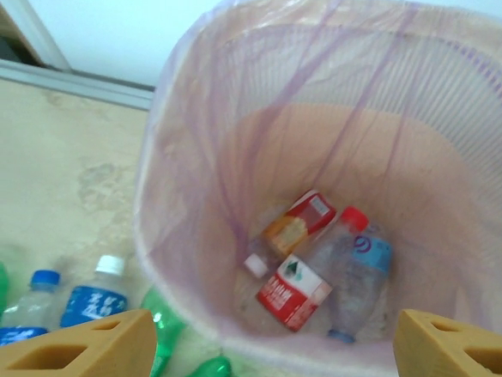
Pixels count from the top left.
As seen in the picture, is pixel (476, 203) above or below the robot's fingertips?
above
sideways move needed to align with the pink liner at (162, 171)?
62 mm left
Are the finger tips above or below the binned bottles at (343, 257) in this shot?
below
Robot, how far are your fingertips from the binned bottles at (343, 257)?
336 mm
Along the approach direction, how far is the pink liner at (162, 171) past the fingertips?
104 mm
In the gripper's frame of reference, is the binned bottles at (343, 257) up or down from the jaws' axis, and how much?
174 mm down
